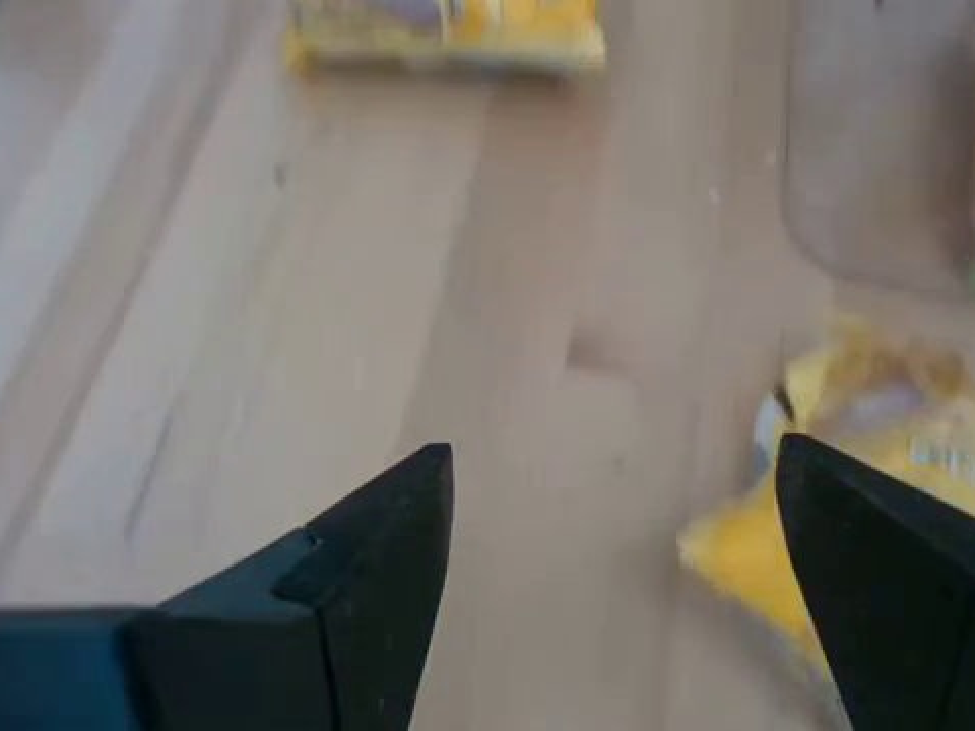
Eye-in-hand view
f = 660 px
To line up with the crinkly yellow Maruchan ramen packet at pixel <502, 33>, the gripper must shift left.
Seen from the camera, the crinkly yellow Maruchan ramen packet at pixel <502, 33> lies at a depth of 23.1 centimetres.
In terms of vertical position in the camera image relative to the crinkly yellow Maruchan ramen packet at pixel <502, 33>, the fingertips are further down.
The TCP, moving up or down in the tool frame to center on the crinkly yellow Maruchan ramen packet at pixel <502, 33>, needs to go 8.4 centimetres up.
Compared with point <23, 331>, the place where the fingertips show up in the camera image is lower.
